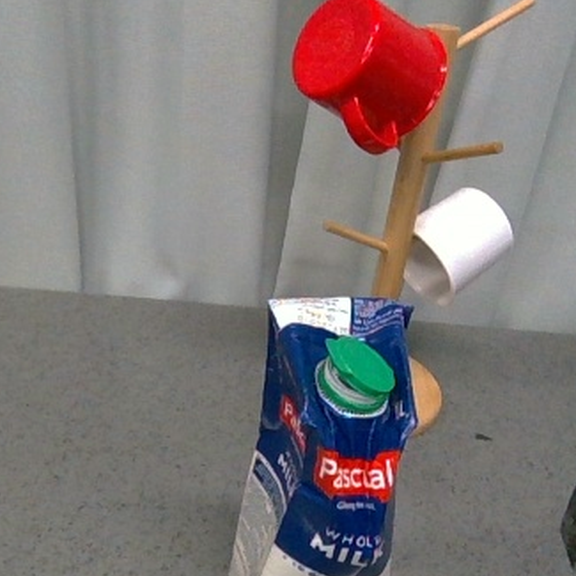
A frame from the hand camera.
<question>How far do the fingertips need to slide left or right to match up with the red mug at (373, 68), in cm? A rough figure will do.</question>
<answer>right by 9</answer>
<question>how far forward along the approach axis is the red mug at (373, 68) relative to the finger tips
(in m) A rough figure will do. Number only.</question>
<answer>0.36</answer>
